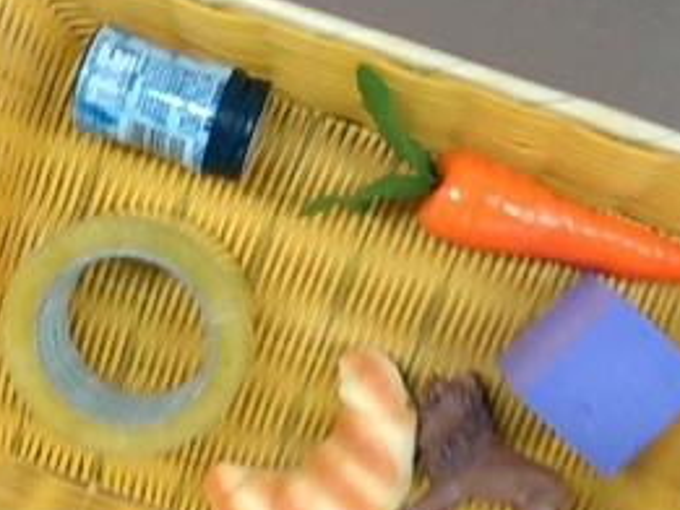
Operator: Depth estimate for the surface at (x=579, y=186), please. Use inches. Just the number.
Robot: 18.7
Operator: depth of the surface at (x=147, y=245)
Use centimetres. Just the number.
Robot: 44.6
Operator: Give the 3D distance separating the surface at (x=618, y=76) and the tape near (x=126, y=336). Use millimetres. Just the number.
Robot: 267
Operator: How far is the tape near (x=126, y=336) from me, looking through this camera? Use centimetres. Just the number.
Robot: 50.2
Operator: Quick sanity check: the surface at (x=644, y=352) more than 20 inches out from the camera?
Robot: no
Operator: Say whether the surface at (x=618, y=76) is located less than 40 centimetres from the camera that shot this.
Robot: no
